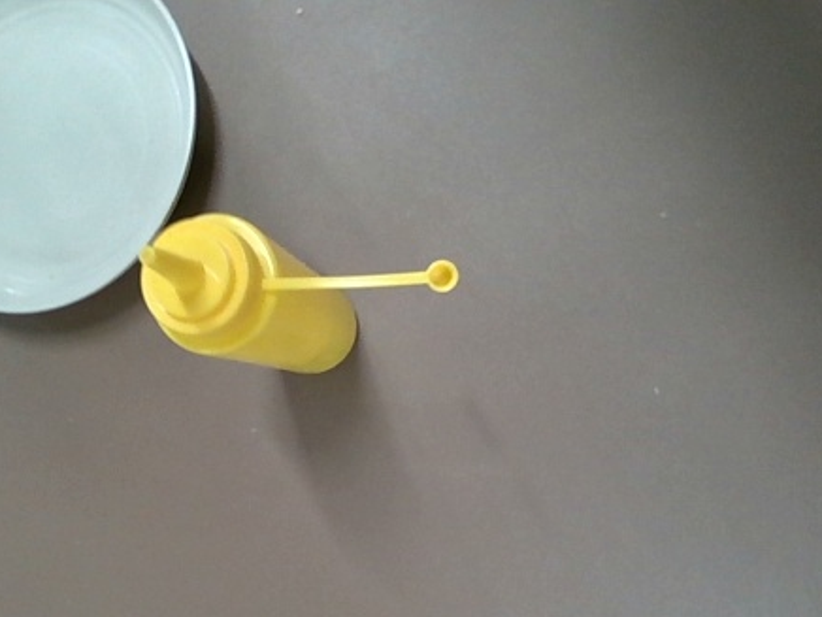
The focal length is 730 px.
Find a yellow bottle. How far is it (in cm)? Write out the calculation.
Pixel: (210, 263)
Endpoints: (206, 354), (283, 251)
Size in the image = √((283 - 206)² + (354 - 251)²) = 129 px
Physical size ≈ 4.4 cm
Distance = focal length · physical size / size in the image = 730 · 4.4 / 129 = 24.9 cm
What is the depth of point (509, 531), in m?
0.35
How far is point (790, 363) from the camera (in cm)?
32.5
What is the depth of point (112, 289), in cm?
40.7
